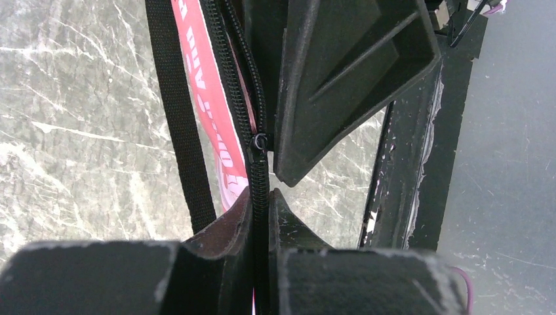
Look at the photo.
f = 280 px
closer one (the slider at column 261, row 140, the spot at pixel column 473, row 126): the slider at column 261, row 140
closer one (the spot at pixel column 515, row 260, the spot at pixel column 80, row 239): the spot at pixel column 80, row 239
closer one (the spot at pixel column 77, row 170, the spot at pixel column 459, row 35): the spot at pixel column 77, row 170
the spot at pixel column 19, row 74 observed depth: 0.321 meters
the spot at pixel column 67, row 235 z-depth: 0.333 meters
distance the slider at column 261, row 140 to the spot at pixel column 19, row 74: 0.362 meters
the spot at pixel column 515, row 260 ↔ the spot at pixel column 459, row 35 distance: 0.366 meters
